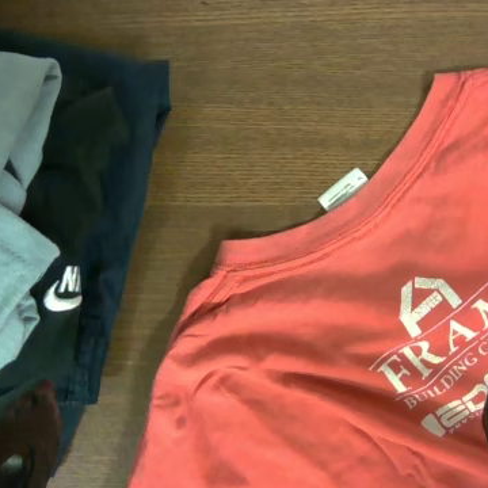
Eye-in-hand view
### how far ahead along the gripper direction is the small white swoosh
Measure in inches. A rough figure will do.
5 in

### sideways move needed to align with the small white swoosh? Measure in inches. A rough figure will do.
left by 5 in

